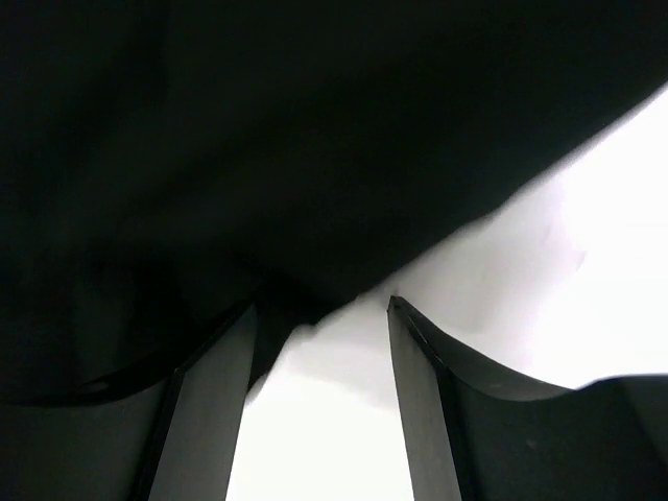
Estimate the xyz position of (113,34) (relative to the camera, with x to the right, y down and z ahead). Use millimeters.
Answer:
(-75, -74, 138)

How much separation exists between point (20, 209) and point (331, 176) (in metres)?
0.146

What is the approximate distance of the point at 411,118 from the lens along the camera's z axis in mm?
124

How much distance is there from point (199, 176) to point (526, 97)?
11.1 centimetres

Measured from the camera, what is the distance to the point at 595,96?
10.6cm

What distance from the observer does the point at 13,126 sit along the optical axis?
16.5 cm

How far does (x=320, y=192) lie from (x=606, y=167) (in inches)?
3.34

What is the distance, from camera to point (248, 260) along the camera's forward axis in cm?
16.3

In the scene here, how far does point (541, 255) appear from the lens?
0.126m

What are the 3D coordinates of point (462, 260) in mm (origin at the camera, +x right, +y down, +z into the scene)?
(42, 2, 136)

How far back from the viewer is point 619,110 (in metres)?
0.105

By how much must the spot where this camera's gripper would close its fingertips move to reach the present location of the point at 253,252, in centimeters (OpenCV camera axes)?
(-2.7, -2.0, 1.2)

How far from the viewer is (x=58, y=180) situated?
0.559 ft

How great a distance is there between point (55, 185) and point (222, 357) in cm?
12.4

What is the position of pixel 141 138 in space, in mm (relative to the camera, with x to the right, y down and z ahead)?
(-72, -43, 152)

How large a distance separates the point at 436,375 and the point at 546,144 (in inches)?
2.96

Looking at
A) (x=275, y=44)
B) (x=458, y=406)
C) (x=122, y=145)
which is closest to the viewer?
(x=458, y=406)

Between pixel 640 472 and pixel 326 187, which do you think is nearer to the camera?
pixel 640 472

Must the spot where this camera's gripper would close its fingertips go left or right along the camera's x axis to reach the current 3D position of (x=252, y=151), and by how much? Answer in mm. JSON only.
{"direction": "left", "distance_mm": 24}

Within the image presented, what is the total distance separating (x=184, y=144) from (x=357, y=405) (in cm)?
13.1

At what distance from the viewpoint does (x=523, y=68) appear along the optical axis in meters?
0.110

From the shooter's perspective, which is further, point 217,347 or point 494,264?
point 494,264

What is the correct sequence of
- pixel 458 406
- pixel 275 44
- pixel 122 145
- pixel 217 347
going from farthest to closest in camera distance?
pixel 122 145, pixel 275 44, pixel 217 347, pixel 458 406

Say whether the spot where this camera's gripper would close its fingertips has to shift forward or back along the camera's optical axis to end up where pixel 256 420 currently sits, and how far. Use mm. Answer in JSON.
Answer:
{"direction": "forward", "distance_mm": 63}

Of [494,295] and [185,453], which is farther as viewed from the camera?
[494,295]

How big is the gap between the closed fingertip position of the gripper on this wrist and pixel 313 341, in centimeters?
3.1

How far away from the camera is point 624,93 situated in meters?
0.104
